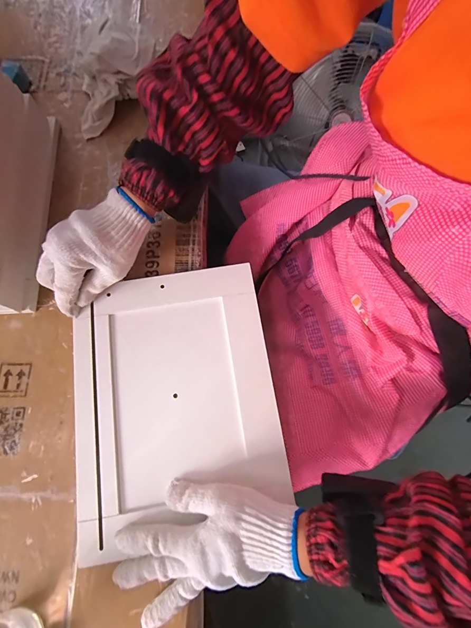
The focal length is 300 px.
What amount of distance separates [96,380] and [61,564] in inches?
7.03

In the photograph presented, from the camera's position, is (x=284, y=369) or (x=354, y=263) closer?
(x=354, y=263)

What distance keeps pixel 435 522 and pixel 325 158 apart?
43.2 cm

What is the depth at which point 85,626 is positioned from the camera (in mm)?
284

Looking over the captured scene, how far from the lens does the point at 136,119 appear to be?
448mm

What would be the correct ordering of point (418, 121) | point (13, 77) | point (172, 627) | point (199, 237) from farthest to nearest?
point (13, 77) → point (199, 237) → point (172, 627) → point (418, 121)

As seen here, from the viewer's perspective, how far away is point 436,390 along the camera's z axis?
0.375 meters

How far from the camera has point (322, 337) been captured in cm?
43.6

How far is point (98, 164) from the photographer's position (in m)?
0.434

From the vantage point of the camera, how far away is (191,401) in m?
0.338

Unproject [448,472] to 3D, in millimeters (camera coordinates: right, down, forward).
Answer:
(563, 421, 803)

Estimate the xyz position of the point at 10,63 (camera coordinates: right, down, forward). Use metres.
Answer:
(-0.335, -0.373, 0.451)

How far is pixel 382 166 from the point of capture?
0.237 meters

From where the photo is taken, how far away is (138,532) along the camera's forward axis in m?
0.283

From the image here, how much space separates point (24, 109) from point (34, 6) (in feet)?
0.930

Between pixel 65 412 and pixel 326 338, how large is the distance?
34.0 cm

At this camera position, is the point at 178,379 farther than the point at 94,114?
No

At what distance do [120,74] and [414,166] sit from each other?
1.391 feet

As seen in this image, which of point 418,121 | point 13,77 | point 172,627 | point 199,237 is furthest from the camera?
point 13,77

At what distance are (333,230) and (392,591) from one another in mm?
359

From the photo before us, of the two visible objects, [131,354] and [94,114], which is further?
[94,114]

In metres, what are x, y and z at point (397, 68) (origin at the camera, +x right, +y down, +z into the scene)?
(0.105, -0.159, 0.196)

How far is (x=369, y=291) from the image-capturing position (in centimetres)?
34.5
